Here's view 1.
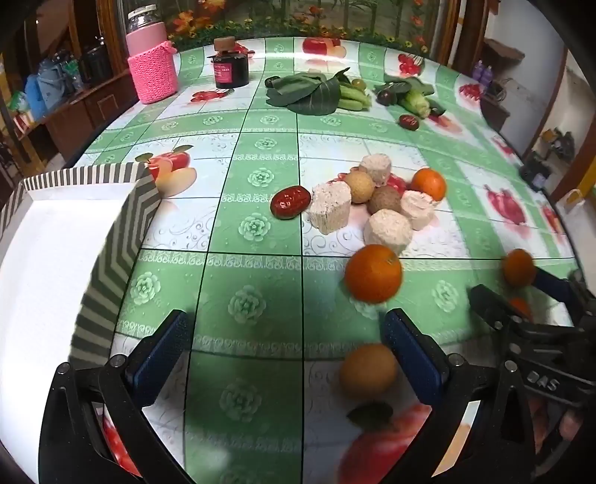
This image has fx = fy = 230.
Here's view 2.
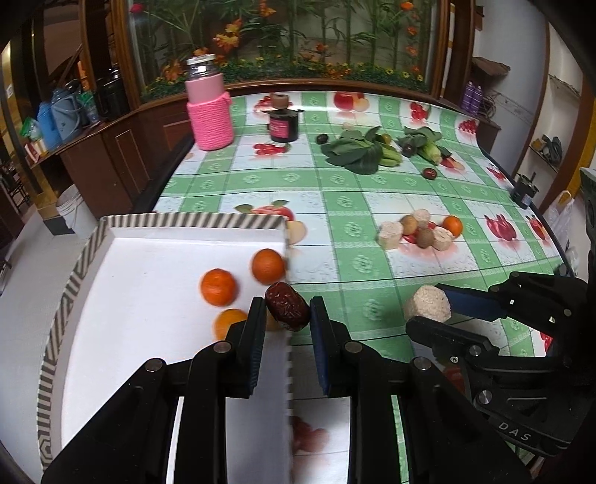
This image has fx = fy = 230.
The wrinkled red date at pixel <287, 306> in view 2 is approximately 19 mm in width.
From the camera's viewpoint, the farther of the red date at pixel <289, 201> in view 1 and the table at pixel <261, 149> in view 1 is the table.
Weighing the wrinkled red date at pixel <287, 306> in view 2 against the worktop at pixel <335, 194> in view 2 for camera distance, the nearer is the wrinkled red date.
